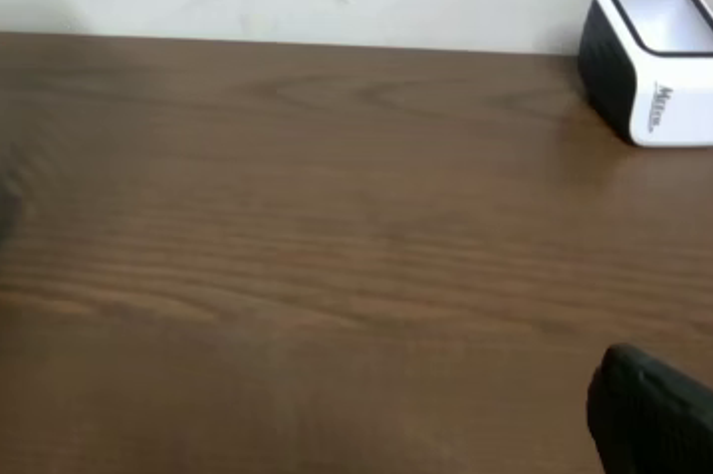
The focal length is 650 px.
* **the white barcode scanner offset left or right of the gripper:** 0.262 m to the right.
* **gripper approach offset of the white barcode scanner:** 0.352 m.
